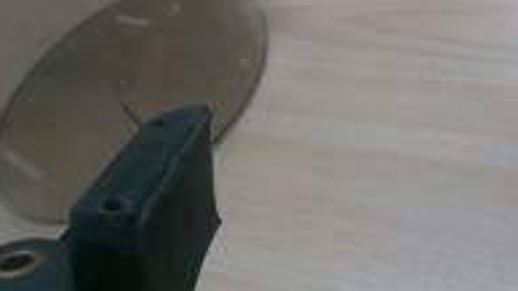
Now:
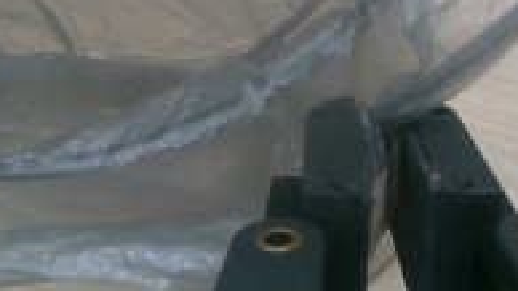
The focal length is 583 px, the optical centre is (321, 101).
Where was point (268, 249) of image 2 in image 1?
on the gripper
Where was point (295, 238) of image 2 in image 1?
on the gripper
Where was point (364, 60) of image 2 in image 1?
out of view
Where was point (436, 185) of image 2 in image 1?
on the gripper
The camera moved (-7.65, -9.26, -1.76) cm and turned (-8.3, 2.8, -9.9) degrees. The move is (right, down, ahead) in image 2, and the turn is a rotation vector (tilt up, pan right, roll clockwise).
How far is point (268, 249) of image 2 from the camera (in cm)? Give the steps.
In image 1: it moves with the camera, so can't triangulate
Depth: about 7.0 cm
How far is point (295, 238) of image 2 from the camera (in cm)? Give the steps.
In image 1: it moves with the camera, so can't triangulate
Depth: about 7.2 cm
